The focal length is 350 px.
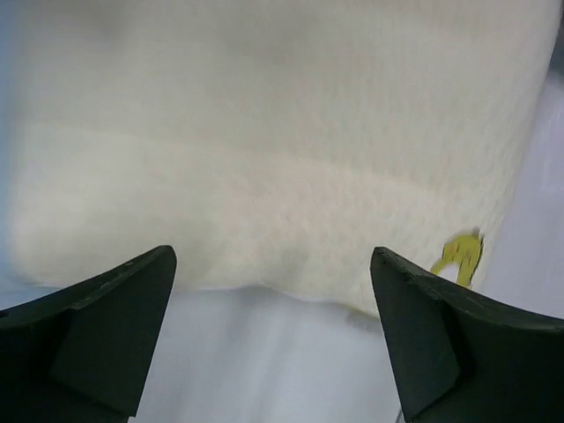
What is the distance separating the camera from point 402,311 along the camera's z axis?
0.11m

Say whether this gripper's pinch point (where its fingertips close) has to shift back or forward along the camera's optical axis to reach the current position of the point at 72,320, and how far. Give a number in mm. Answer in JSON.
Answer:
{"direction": "back", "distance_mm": 70}

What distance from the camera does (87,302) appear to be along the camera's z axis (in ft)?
0.28

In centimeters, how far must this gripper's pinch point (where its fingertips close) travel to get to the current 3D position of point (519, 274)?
39.6

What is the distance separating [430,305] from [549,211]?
432 millimetres

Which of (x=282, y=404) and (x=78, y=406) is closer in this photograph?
(x=78, y=406)

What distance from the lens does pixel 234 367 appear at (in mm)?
308

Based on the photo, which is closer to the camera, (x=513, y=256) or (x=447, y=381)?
(x=447, y=381)

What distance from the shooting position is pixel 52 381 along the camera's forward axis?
0.07 meters

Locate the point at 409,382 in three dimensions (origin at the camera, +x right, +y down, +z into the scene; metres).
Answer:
(0.039, 0.052, 0.106)

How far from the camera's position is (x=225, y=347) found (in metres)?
0.30

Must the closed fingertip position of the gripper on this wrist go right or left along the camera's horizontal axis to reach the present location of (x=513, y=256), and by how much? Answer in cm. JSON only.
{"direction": "right", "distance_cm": 27.8}

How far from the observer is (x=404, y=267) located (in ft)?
0.38

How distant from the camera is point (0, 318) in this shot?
2.91 inches

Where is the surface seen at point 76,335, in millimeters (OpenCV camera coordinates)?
(-49, 28, 80)

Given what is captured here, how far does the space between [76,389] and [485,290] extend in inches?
16.82

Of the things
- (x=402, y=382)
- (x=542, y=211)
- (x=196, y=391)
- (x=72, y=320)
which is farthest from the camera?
(x=542, y=211)

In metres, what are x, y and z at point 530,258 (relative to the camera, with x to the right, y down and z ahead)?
(0.300, 0.052, 0.415)

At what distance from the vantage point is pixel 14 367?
6.3 centimetres

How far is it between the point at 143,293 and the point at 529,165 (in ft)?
1.43

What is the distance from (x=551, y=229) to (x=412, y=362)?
431 mm

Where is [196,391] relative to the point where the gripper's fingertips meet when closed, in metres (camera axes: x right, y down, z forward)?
(-0.070, 0.136, 0.146)

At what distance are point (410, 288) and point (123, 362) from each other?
0.09 meters

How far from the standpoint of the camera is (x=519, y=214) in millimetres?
397

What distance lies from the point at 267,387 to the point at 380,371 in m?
0.13

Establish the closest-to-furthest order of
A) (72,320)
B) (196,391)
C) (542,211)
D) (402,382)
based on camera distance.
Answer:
(72,320)
(402,382)
(196,391)
(542,211)

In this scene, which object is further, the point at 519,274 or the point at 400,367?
the point at 519,274
